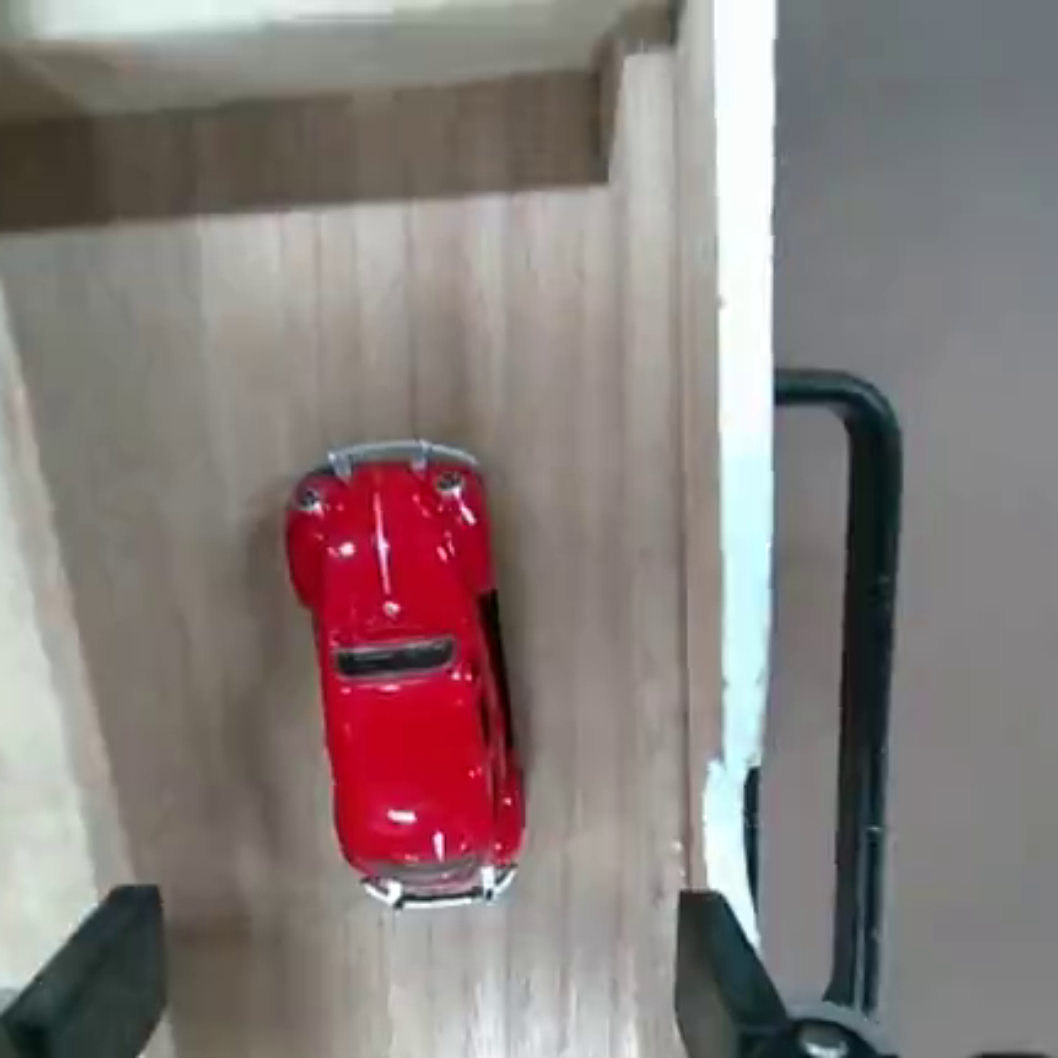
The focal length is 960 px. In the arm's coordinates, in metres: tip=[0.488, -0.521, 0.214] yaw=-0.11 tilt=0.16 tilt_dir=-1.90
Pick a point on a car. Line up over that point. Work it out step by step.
Car: at (403, 708)
Where the gripper would land: (450, 762)
Gap right in the image: about -0.009 m
Gap up in the image: about 0.013 m
Image right, in the arm's axes = (cos(yaw), sin(yaw)) = (cos(-0.11), sin(-0.11)) = (0.994, -0.110)
Image up, in the arm's axes = (-sin(yaw), cos(yaw)) = (0.110, 0.994)
Move = gap right * image right + gap up * image up = -0.009 * (0.994, -0.110) + 0.013 * (0.110, 0.994) = (-0.008, 0.014) m
New position = tip + move = (0.488, -0.521) + (-0.008, 0.014) = (0.480, -0.507) m
Length of the move = sqrt((-0.008)^2 + 0.014^2) = 0.016 m
Lined up to begin with (within 0.02 m)? 0.016 < 0.02, so yes
